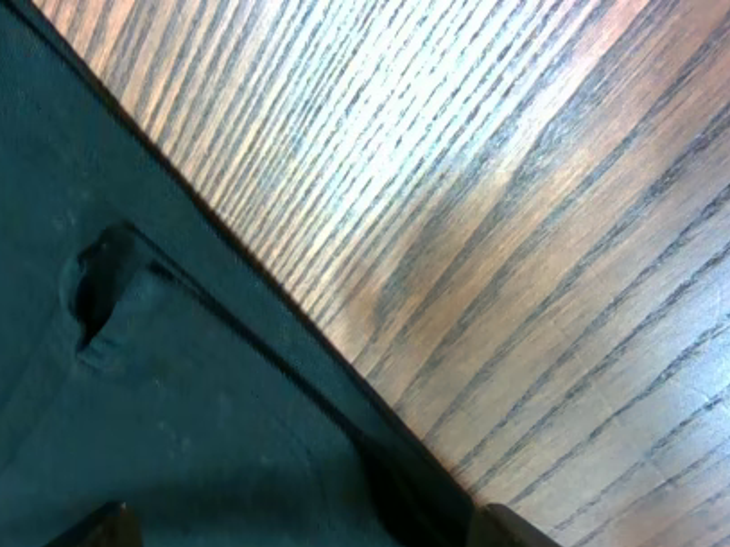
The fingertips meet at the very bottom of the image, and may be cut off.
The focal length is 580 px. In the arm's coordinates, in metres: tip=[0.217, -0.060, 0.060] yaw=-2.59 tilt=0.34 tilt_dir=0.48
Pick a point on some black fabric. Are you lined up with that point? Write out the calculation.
Black fabric: pixel (13, 373)
Where the gripper would land: (390, 355)
Error right in the image ≈ -0.139 m
Error up in the image ≈ -0.033 m
Image right, in the arm's axes = (cos(yaw), sin(yaw)) = (cos(-2.59), sin(-2.59)) = (-0.852, -0.524)
Image up, in the arm's axes = (-sin(yaw), cos(yaw)) = (0.524, -0.852)
Move = error right · image right + error up · image up = -0.139 · (-0.852, -0.524) + (-0.033) · (0.524, -0.852) = (0.101, 0.101) m
Target = tip + move = (0.217, -0.060) + (0.101, 0.101) = (0.318, 0.041) m
Distance to move = √(0.101² + 0.101²) = 0.143 m
Lined up (within 0.02 m)? 0.143 ≥ 0.02, so no
